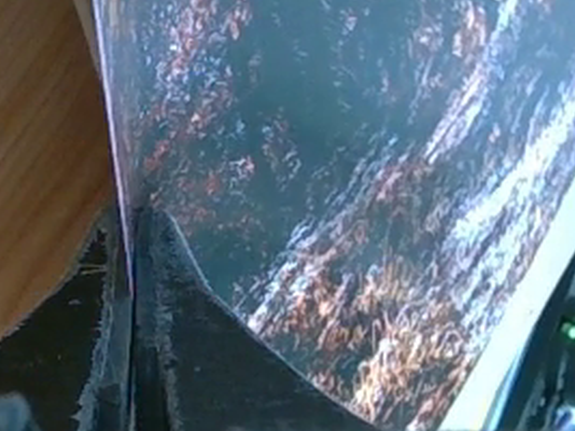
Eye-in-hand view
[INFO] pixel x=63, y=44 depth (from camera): 17.6cm
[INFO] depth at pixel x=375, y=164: 24.6cm
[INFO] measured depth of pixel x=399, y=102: 24.9cm
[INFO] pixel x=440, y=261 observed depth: 29.7cm
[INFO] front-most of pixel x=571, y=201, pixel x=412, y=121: Pixel x=412, y=121
